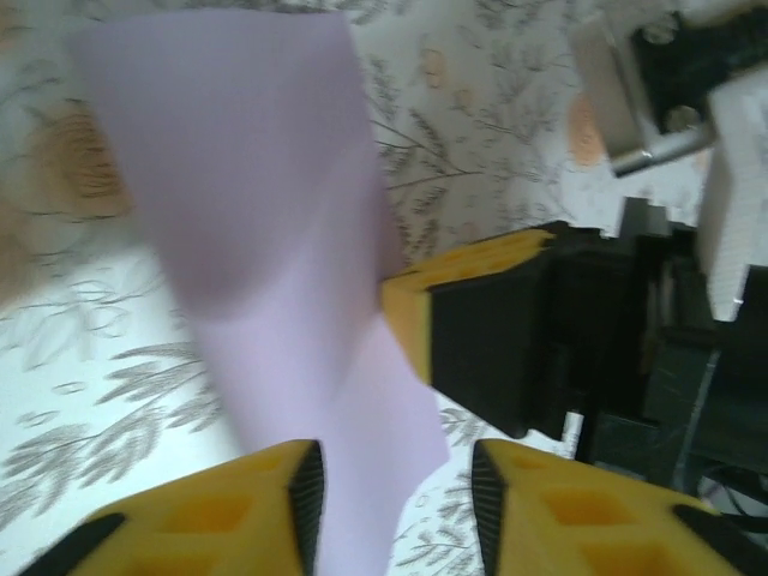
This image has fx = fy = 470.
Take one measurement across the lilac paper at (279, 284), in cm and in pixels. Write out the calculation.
Actual span ≈ 7.9 cm
Edges: (190, 319), (393, 240)
Span in pixels = sqrt((393 - 190)^2 + (319 - 240)^2) = 218 px
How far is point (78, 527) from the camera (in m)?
0.061
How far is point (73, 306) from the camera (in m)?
0.125
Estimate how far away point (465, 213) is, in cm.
20.1
